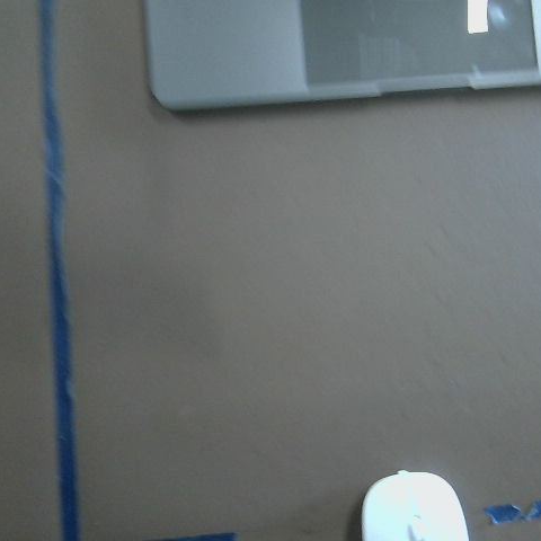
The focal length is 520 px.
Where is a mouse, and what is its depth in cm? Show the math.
Position in the image: (410, 506)
Opposite edges: (363, 505), (460, 505)
Size in the image = 460 - 363 = 97 px
True size ≈ 5.1 cm
Depth = focal length · true size / size in the image = 520 · 5.1 / 97 = 27.3 cm
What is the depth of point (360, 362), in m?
0.274
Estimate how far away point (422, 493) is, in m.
0.270
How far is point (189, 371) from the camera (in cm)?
27.1
